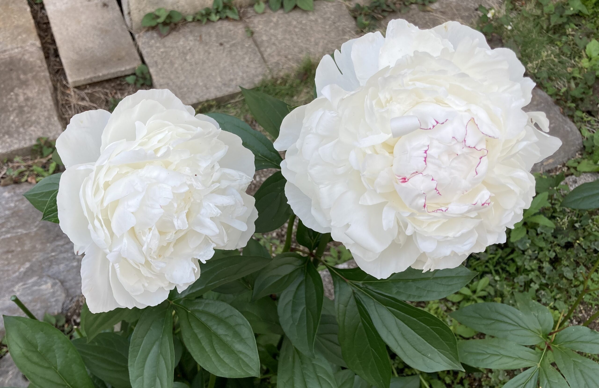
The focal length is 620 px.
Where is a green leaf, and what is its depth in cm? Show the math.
Position in the image: (414, 283)
Edges: (335, 270), (468, 282)
Apparent size = √((468 − 335)² + (282 − 270)²) = 134 px
Actual size ≈ 10.3 cm
Depth = focal length × actual size ÷ apparent size = 620 × 10.3 ÷ 134 = 47.7 cm
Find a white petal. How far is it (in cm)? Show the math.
Position in the image: (73, 205)
Edges: (71, 167), (79, 253)
Apparent size = √((79 − 71)² + (253 − 167)²) = 86 px
Actual size ≈ 5.1 cm
Depth = focal length × actual size ÷ apparent size = 620 × 5.1 ÷ 86 = 36.8 cm
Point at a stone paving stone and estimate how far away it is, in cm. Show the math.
Position in the image: (203, 60)
Edges: (144, 57), (263, 62)
Apparent size = √((263 − 144)² + (62 − 57)²) = 119 px
Actual size ≈ 19.4 cm
Depth = focal length × actual size ÷ apparent size = 620 × 19.4 ÷ 119 = 101.1 cm
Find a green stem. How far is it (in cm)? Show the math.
Position in the image: (289, 233)
Edges: (286, 251), (293, 214)
Apparent size = √((293 − 286)² + (251 − 214)²) = 38 px
Actual size ≈ 3.1 cm
Depth = focal length × actual size ÷ apparent size = 620 × 3.1 ÷ 38 = 50.6 cm
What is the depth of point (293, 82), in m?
1.01
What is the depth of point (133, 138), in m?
0.39
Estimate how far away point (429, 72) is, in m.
0.36
